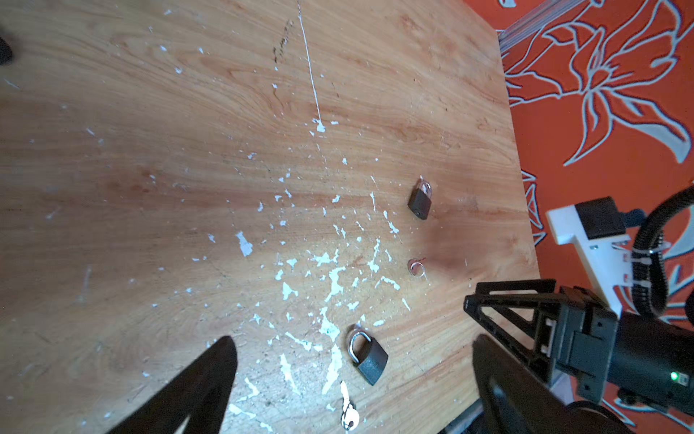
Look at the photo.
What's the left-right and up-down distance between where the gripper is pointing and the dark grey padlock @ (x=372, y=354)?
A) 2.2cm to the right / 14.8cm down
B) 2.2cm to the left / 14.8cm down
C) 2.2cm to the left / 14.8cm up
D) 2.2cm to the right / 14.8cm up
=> A)
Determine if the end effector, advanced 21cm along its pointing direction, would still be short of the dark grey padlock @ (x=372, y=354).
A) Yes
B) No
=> B)
